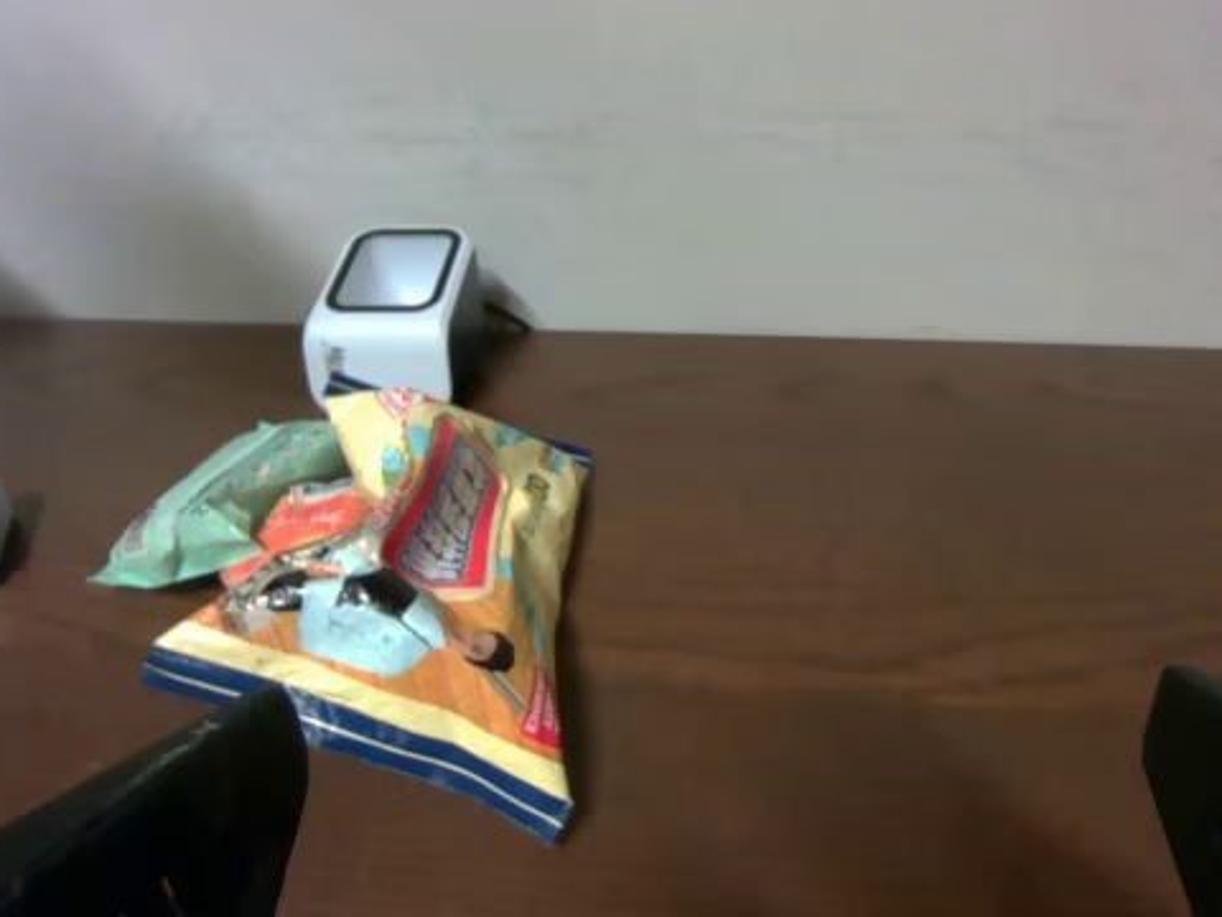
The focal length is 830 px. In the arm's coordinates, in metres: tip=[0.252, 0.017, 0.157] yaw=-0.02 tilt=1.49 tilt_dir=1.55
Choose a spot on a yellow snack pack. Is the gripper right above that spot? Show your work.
Yellow snack pack: pixel (398, 620)
Spot straight below the gripper: below the image
Gap right in the image ≈ -0.098 m
Gap up in the image ≈ 0.129 m
Image right, in the arm's axes = (cos(yaw), sin(yaw)) = (cos(-0.02), sin(-0.02)) = (1.000, -0.020)
Image up, in the arm's axes = (-sin(yaw), cos(yaw)) = (0.020, 1.000)
Move = gap right × image right + gap up × image up = -0.098 × (1.000, -0.020) + 0.129 × (0.020, 1.000) = (-0.095, 0.131) m
New position = tip + move = (0.252, 0.017) + (-0.095, 0.131) = (0.157, 0.148) m
Distance to move = √((-0.095)² + 0.131²) = 0.162 m
Lined up (within 0.02 m)? 0.162 ≥ 0.02, so no
